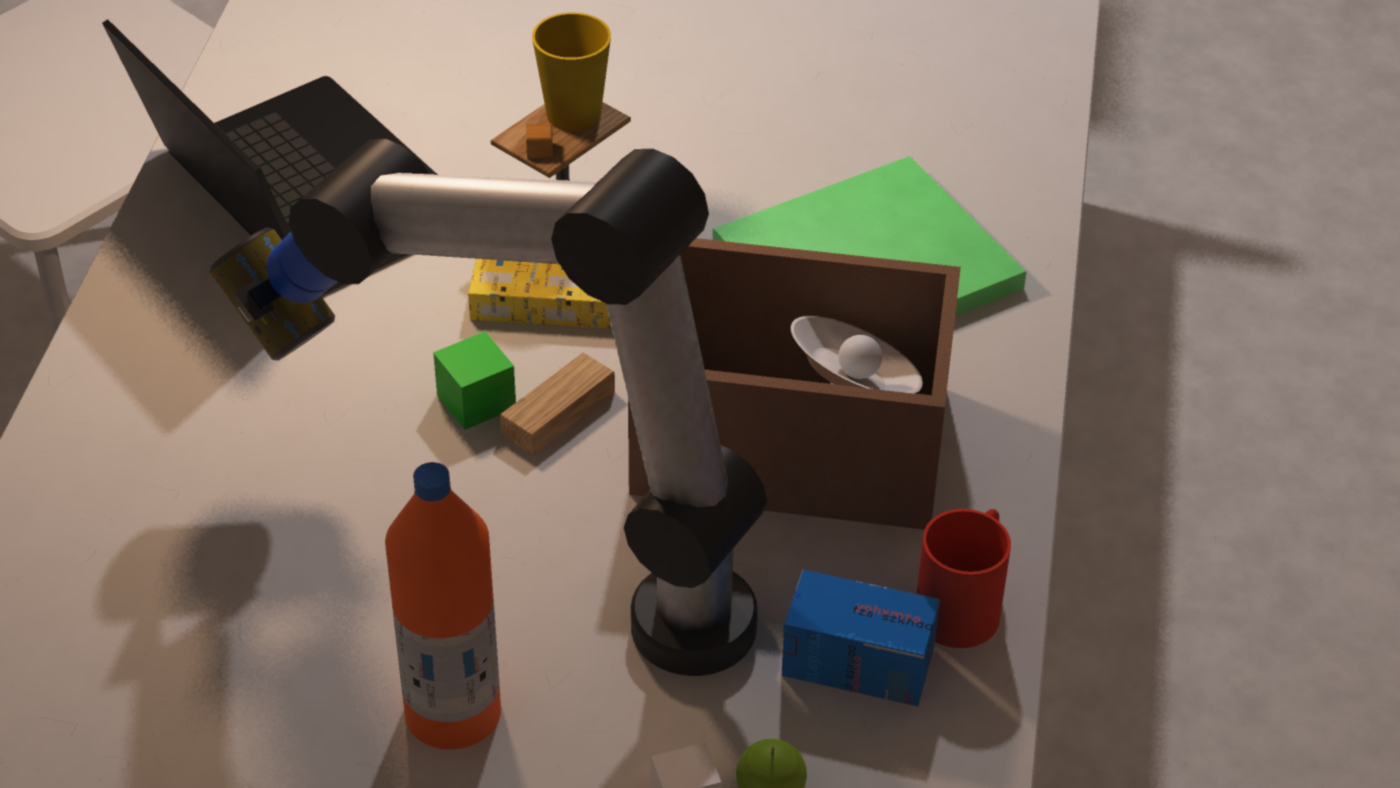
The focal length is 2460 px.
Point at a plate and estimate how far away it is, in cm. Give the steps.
Location: (827, 347)
Opposite edges: (792, 334), (921, 385)
Span in the image = sqrt((921 - 792)^2 + (385 - 334)^2) = 139 px
Physical span: about 13.7 cm
Depth = focal length * physical span / span in the image = 2460 * 13.7 / 139 = 242.5 cm
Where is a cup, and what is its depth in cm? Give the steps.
Location: (572, 68)
Opposite edges: (538, 72), (606, 72)
Span in the image = 606 - 538 = 68 px
Physical span: about 7.1 cm
Depth = focal length * physical span / span in the image = 2460 * 7.1 / 68 = 256.9 cm
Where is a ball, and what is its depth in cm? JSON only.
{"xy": [860, 356], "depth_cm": 237.5}
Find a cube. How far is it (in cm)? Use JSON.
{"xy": [539, 140], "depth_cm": 258.6}
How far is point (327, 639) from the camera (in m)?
2.300
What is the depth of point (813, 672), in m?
2.259
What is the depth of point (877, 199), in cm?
272.8
